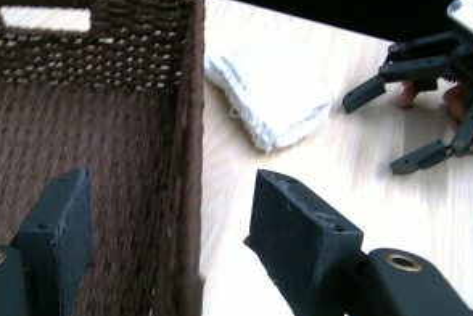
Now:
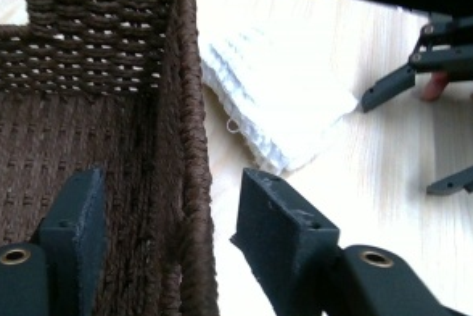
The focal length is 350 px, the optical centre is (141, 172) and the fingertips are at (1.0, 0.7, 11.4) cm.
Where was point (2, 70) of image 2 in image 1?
[65, 64]
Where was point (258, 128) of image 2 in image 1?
[253, 112]
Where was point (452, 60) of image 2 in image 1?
[412, 70]
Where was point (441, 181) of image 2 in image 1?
[400, 159]
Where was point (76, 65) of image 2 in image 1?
[120, 62]
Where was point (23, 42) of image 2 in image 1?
[84, 43]
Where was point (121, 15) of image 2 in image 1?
[155, 25]
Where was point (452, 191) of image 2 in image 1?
[411, 168]
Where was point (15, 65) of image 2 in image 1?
[75, 61]
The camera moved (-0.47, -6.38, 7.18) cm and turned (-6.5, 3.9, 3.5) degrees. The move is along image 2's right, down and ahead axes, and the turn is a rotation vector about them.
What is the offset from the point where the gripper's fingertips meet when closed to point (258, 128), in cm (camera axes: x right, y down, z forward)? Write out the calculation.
Same point in image 1: (253, 112)
Lens distortion: small
Corrected for the turn = (253, 112) rotated by (6.5, -3.9, -3.5) degrees = (225, 66)
Parallax in y = 66 − 128 = -62 px
Pixels from centre = 66 − 172 = -106 px
Depth = (focal length × move down − pixels from centre × move ahead) / parallax = (350 × (-6.38) − (-106) × 7.18) / (-62) = (-2233 − (-761.08)) / (-62) = -1471.92 / (-62) = 23.7 cm
Right of the camera = (x − centre x) × depth / focal length = (258 − 141) × 23.7 / 350 = 7.9 cm
Down from the camera = (y − centre y) × depth / focal length = (128 − 172) × 23.7 / 350 = -3.0 cm
From the fingertips = (right, down, depth) − fingertips = (7.9, -3.0, 23.7) − (1.0, 0.7, 11.4) = (6.9, -3.7, 12.3) cm
Between the fingers? no
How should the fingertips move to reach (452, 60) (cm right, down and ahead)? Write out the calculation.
Same point in image 1: (412, 70)
Lens distortion: small
Corrected for the turn = (412, 70) rotated by (6.5, -3.9, -3.5) degrees = (378, 16)
Parallax in x = 378 − 452 = -74 px
Pixels from centre = 378 − 141 = 237 px
Depth = (focal length × move right − pixels from centre × move ahead) / parallax = (350 × (-0.47) − 237 × 7.18) / (-74) = (-164.5 − 1701.66) / (-74) = -1866.16 / (-74) = 25.2 cm
Right of the camera ≈ 22.6 cm
Down from the camera ≈ -8.1 cm
From the fingertips = (right, down, depth) − fingertips = (22.6, -8.1, 25.2) − (1.0, 0.7, 11.4) = (21.6, -8.8, 13.8) cm
Between the fingers? no
